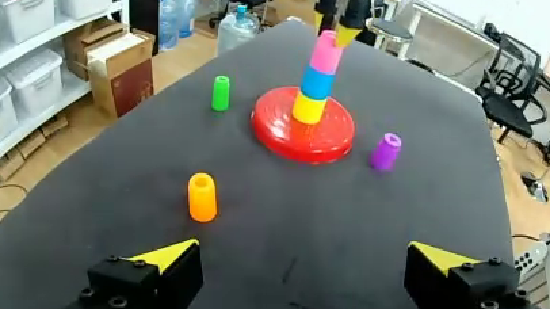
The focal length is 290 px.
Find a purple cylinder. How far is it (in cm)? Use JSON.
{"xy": [385, 153], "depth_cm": 43.1}
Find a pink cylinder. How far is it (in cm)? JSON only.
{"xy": [328, 54], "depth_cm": 38.7}
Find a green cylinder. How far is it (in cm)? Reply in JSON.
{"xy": [222, 83], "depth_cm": 43.2}
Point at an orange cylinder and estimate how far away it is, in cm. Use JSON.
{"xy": [202, 184], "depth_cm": 28.8}
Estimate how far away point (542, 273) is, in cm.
44.3
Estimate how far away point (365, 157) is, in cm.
46.2
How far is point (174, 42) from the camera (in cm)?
201.6
